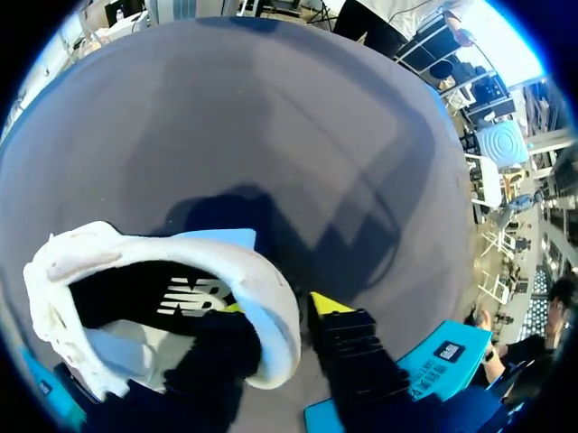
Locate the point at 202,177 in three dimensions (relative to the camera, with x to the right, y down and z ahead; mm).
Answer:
(-77, -40, 159)

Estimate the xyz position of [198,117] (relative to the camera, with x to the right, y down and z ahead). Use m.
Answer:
(-0.091, -0.106, 0.159)

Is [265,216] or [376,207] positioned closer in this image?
[265,216]

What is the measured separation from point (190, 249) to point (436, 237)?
363mm

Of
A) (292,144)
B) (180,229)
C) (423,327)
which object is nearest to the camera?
(180,229)

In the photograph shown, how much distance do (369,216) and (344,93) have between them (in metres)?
0.178

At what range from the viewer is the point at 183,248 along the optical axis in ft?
0.237

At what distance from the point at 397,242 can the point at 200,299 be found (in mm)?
239

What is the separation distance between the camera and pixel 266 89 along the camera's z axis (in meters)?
0.184

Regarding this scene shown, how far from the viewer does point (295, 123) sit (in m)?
0.192

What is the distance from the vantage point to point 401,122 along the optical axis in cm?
25.8

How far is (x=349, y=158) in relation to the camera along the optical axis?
8.29 inches

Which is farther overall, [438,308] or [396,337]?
[438,308]

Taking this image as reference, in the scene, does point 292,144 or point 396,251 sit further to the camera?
point 396,251

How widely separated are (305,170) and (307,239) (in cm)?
7.0

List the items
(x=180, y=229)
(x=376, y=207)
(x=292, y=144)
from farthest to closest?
(x=376, y=207) > (x=292, y=144) > (x=180, y=229)

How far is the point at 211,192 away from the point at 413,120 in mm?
375

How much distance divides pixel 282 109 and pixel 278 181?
0.287ft

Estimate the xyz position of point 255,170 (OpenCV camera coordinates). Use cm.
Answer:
(-3.0, -4.8, 17.5)

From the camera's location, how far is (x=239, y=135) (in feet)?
0.564

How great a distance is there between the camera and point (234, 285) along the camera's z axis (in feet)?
0.228

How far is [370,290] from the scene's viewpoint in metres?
0.207

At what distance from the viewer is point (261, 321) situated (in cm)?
6.8
